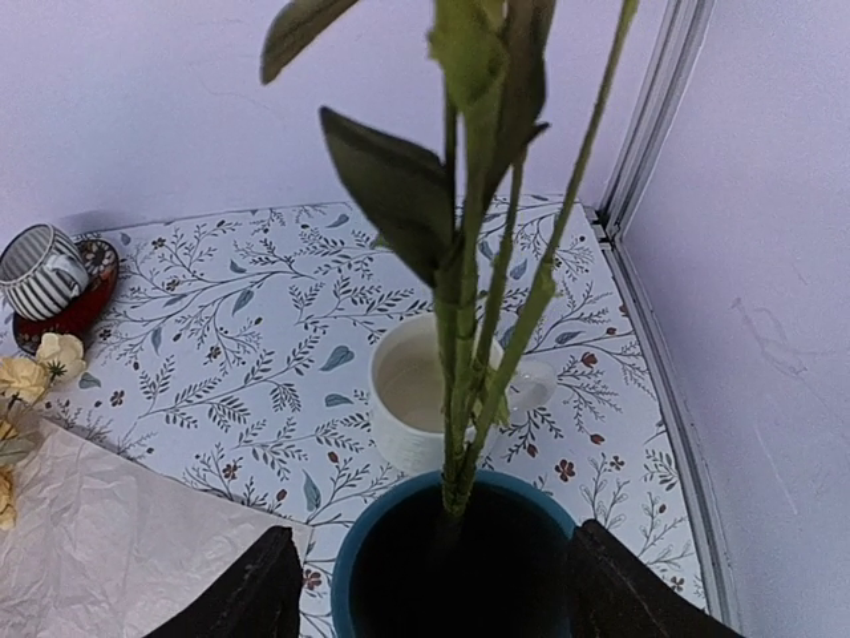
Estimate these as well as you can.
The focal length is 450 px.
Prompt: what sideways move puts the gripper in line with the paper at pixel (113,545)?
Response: About 25.4 cm left.

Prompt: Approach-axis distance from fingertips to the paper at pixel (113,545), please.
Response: I'd say 10.7 cm.

